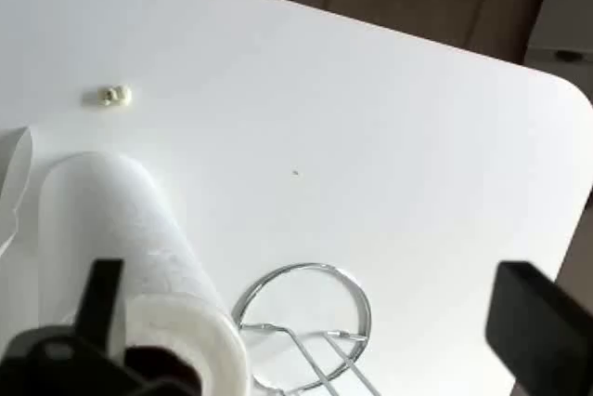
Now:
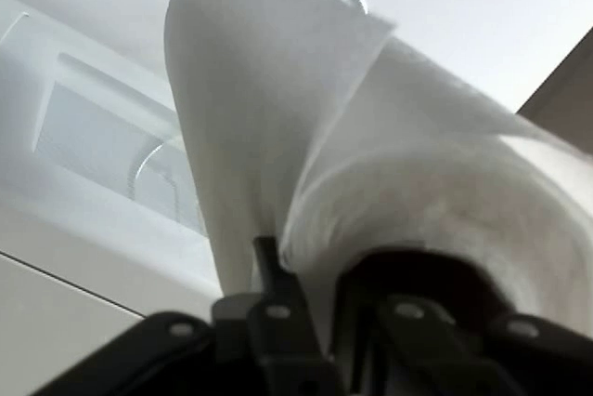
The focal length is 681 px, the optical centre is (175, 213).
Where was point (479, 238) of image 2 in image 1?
moved
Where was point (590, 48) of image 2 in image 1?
hidden
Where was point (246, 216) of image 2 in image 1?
moved
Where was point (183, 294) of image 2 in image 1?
out of view
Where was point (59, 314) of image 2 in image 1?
out of view
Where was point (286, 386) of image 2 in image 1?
on the gripper
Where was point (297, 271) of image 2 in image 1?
on the gripper
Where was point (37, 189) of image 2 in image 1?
out of view
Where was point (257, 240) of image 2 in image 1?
on the gripper
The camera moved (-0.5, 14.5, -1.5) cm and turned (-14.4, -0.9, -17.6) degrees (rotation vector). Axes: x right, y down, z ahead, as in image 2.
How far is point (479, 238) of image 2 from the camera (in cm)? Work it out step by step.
Same point in image 1: it moved, so can't triangulate
Estimated depth: about 15.0 cm
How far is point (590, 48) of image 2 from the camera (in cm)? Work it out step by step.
Same point in image 1: hidden, so can't triangulate
Estimated depth: about 114.6 cm
